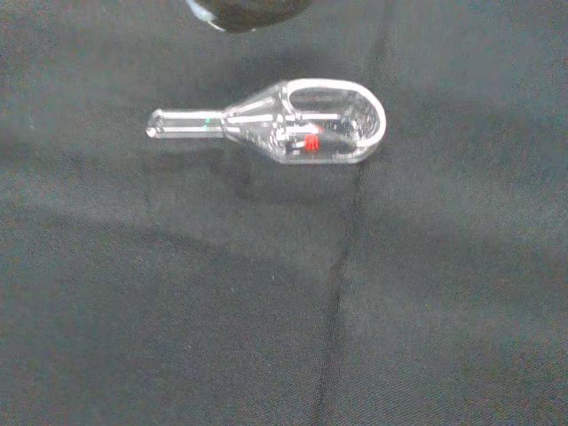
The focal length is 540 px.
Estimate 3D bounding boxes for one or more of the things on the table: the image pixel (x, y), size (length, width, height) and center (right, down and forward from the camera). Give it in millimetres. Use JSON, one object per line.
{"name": "clear glass flask", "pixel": [301, 121], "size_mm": [106, 31, 29], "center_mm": [-7, -38, 243]}

